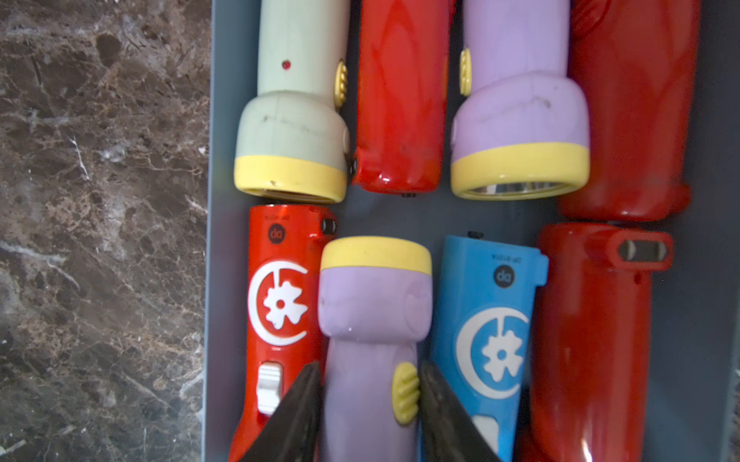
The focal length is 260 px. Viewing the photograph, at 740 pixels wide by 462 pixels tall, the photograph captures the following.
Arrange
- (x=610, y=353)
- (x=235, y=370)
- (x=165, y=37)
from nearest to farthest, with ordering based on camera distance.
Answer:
(x=610, y=353) < (x=235, y=370) < (x=165, y=37)

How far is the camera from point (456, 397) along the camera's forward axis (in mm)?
77

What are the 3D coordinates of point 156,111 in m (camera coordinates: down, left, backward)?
(-0.062, 0.120, -0.147)

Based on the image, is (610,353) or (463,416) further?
(610,353)

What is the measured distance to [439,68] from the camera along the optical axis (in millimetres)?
97

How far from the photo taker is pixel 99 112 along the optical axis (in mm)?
151

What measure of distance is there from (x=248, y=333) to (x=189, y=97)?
0.125 metres

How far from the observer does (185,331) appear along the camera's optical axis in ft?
0.496

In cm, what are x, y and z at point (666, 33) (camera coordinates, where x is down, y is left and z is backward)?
(-6.0, -9.8, -8.5)

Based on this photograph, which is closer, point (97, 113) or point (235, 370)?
point (235, 370)

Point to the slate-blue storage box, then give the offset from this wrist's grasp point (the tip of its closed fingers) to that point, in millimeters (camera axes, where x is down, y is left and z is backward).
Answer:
[218, 280], offset (-31, 61, -9)

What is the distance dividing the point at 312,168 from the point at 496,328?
89 millimetres

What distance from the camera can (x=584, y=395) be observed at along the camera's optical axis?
3.74 inches

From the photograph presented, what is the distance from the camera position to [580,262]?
9.6 cm

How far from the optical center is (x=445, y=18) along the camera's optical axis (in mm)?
98

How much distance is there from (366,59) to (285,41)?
0.031 meters

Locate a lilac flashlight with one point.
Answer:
(372,320)

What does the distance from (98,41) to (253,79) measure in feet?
0.386

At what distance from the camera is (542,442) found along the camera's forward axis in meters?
0.105
